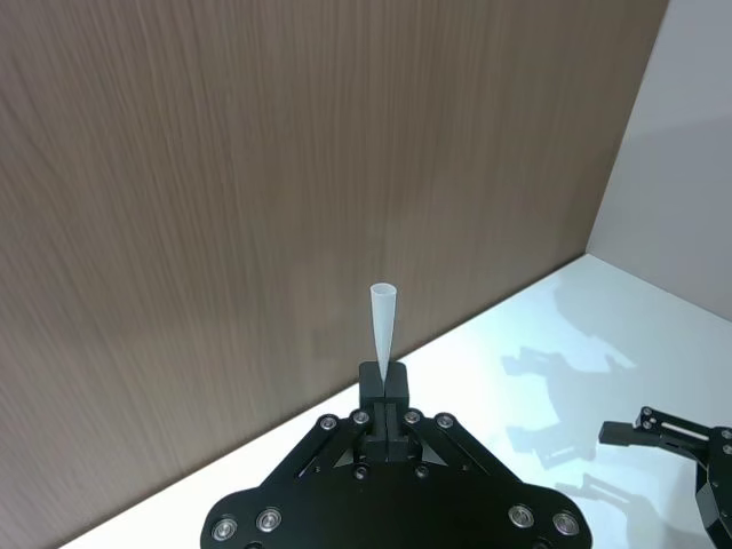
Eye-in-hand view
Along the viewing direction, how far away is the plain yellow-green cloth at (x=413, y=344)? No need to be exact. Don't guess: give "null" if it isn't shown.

null

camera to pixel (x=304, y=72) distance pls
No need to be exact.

12 inches

